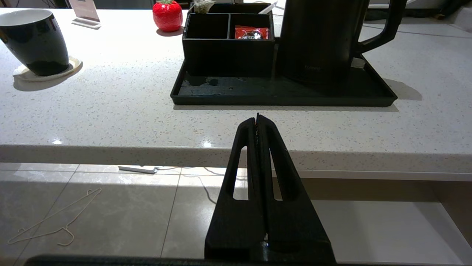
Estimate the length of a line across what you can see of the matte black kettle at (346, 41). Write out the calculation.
Actual size ~ 17.6 cm
Opposite edges: (280, 41), (388, 41)
Size in pixels = 388 - 280 = 108 px
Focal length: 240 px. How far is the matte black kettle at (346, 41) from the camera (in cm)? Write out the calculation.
Depth = focal length * actual size / size in pixels = 240 * 17.6 / 108 = 39.1 cm
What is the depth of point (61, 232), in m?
1.172
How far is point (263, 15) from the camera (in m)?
0.469
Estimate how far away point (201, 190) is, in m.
1.329
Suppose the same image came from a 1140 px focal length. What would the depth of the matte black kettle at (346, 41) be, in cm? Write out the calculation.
Depth = focal length * actual size / size in pixels = 1140 * 17.6 / 108 = 185.8 cm
